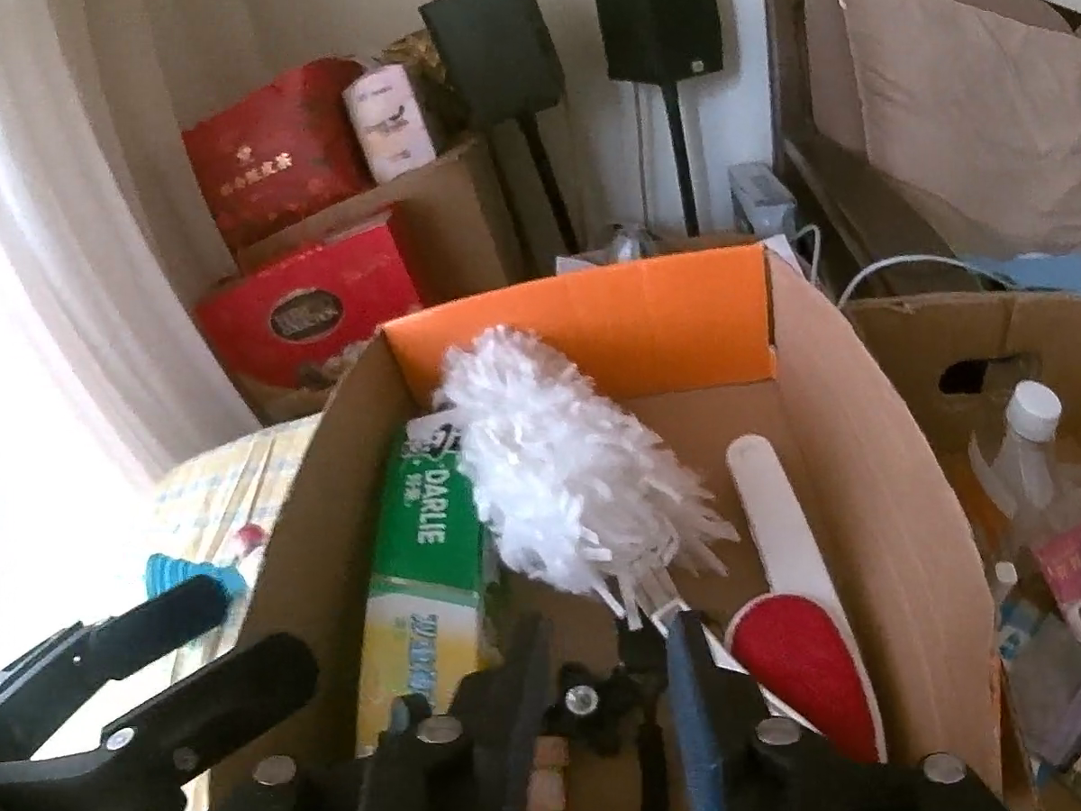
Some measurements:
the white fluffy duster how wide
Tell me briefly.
0.079 metres
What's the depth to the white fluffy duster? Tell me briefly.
It's about 0.196 metres away.
